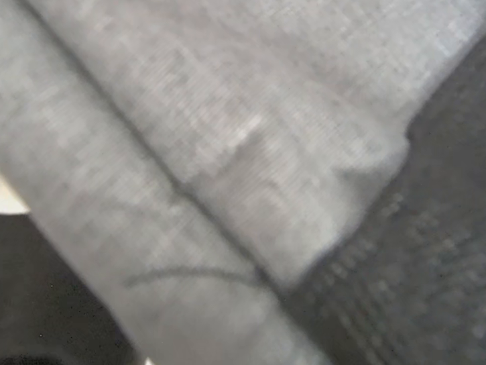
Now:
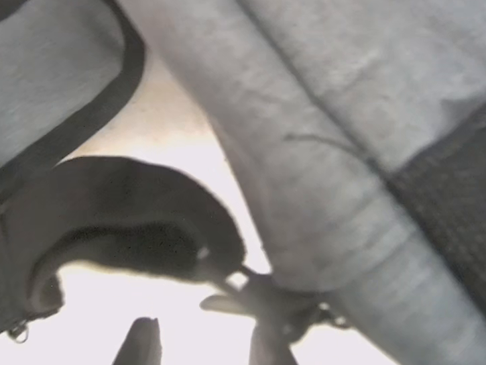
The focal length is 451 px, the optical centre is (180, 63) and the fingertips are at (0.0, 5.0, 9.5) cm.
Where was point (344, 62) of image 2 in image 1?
[216, 137]
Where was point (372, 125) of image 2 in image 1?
[257, 224]
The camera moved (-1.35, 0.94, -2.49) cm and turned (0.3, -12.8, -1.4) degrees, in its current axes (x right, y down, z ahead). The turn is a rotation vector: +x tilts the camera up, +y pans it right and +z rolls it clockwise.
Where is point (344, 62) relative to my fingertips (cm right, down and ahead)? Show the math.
Same point in image 1: (216, 137)
Lens distortion: small
Without the rotation = (216, 137) rotated by (-0.3, 12.8, 1.4) degrees = (319, 145)
Parallax in y = 145 - 62 = 83 px
Pixels from centre = 145 - 63 = 82 px
Depth = (focal length · move down - pixels from centre · move ahead) / parallax = (451 · 0.94 - 82 · (-2.49)) / 83 = (423.94 - (-204.18)) / 83 = 628.12 / 83 = 7.6 cm
Right of the camera = (x - centre x) · depth / focal length = (344 - 180) · 7.6 / 451 = 2.8 cm
Down from the camera = (y - centre y) · depth / focal length = (62 - 63) · 7.6 / 451 = 0.0 cm
Offset = (right, down, depth) - fingertips = (2.8, 0.0, 7.6) - (0.0, 5.0, 9.5) = (2.8, -5.0, -1.9) cm
Would the fingertips close on that exact spot? no
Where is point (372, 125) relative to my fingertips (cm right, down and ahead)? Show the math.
Same point in image 1: (257, 224)
Lens distortion: small
Without the rotation = (257, 224) rotated by (-0.3, 12.8, 1.4) degrees = (363, 241)
Parallax in y = 241 - 125 = 116 px
Pixels from centre = 241 - 63 = 178 px
Depth = (focal length · move down - pixels from centre · move ahead) / parallax = (451 · 0.94 - 178 · (-2.49)) / 116 = (423.94 - (-443.22)) / 116 = 867.16 / 116 = 7.5 cm
Right of the camera = (x - centre x) · depth / focal length = (372 - 180) · 7.5 / 451 = 3.2 cm
Down from the camera = (y - centre y) · depth / focal length = (125 - 63) · 7.5 / 451 = 1.0 cm
Offset = (right, down, depth) - fingertips = (3.2, 1.0, 7.5) - (0.0, 5.0, 9.5) = (3.2, -4.0, -2.0) cm
Would the fingertips close on that exact spot? no
